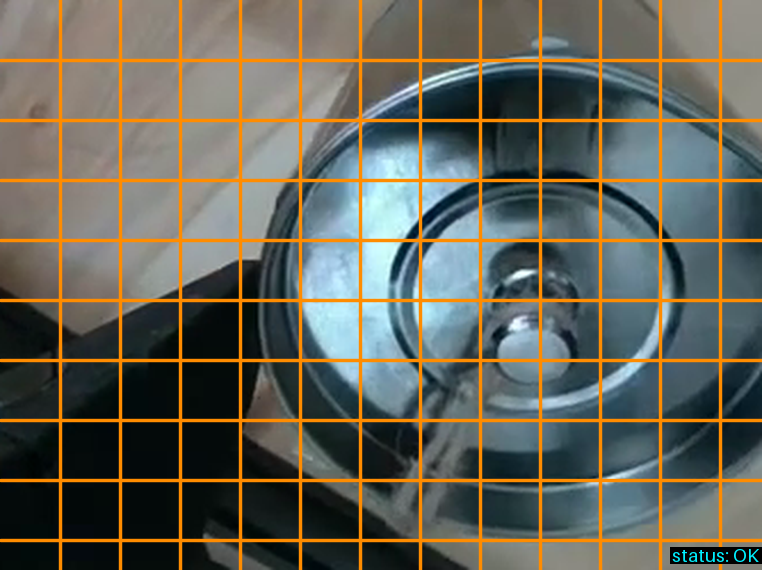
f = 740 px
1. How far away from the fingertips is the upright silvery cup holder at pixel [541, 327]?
Roughly 0.6 inches.
